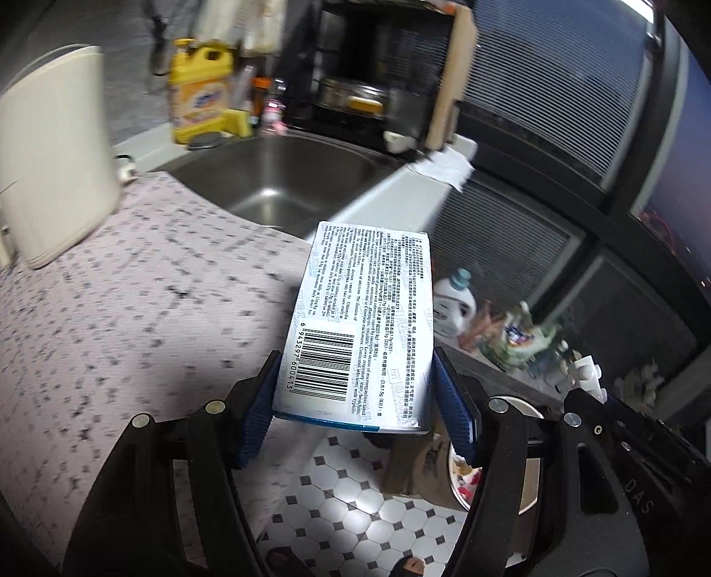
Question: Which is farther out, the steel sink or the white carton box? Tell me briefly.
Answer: The steel sink is the farther one.

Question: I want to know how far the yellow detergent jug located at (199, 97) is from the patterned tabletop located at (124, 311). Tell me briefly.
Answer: Just about 48.9 centimetres.

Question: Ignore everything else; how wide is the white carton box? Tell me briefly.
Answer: That'd be about 6.4 centimetres.

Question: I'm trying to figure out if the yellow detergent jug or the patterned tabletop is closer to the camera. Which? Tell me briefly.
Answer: The patterned tabletop is in front.

